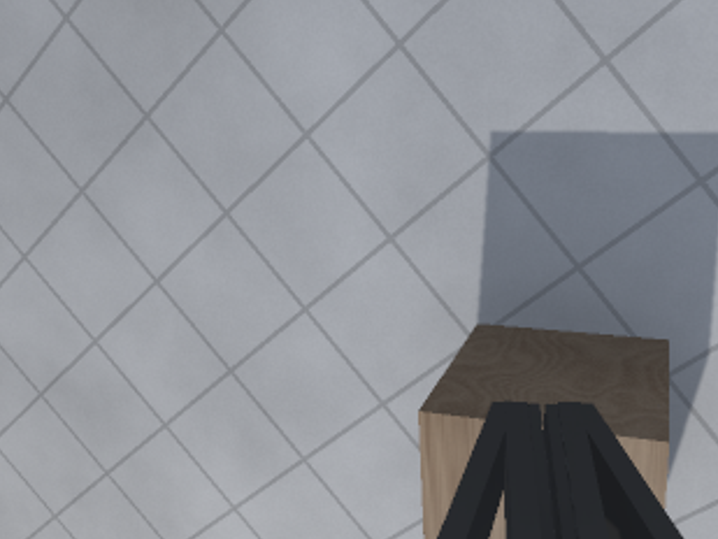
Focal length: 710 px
distance the spot at pixel 300,33 and the spot at pixel 503,340
Measure in meters. Format: JSON
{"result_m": 0.096}
Where along the depth axis is the spot at pixel 688,24, counting from the camera, in meters? Format: JSON
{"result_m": 0.151}
Is the spot at pixel 300,33 in front of the spot at pixel 289,451, as seen from the camera? Format: JSON
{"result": true}
Can you tell if the spot at pixel 503,340 is closer to the camera than the spot at pixel 324,391? Format: JSON
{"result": true}
In the actual world, the spot at pixel 324,391 is how far from the spot at pixel 289,451, in meters? Format: JSON
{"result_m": 0.027}
How far is the spot at pixel 219,175 from where the picture was taken, in meters? Format: JSON
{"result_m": 0.212}
Now find how far the spot at pixel 219,175 is from the spot at pixel 688,24. Measure in meters. Format: JSON
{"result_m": 0.132}
What's the range from the camera to the spot at pixel 403,410, in meters? Format: JSON
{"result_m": 0.211}
